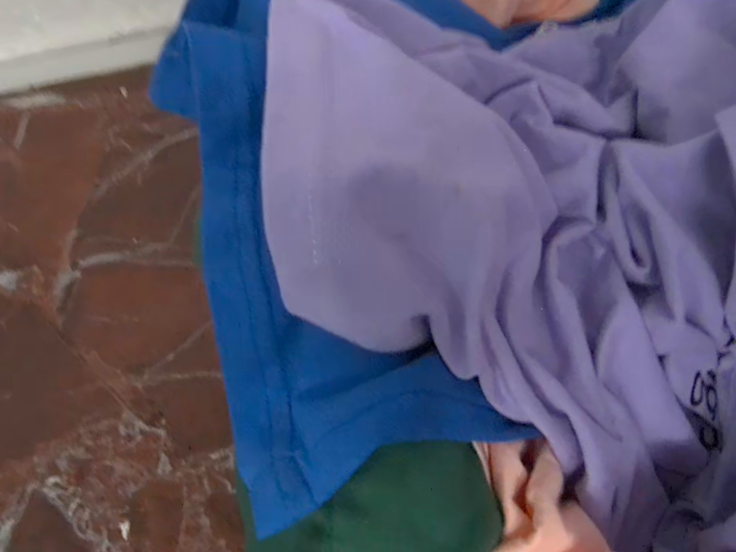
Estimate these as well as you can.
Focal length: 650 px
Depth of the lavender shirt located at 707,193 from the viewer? Judging by eye, the lavender shirt located at 707,193 is 23.6 cm from the camera.
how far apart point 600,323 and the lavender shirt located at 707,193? As the crow flies, point 600,323 to the lavender shirt located at 707,193 is 5.8 cm.
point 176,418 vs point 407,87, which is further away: Between point 176,418 and point 407,87, the object deeper in the scene is point 176,418.
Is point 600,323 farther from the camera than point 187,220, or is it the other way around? Between point 600,323 and point 187,220, the object deeper in the scene is point 187,220.
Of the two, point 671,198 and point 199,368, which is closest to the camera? Looking at point 671,198 and point 199,368, the camera sits closer to point 671,198.
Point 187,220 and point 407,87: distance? Point 187,220 and point 407,87 are 18.4 cm apart.
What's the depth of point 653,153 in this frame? The distance from the camera to point 653,153 comes out to 24.0 cm.
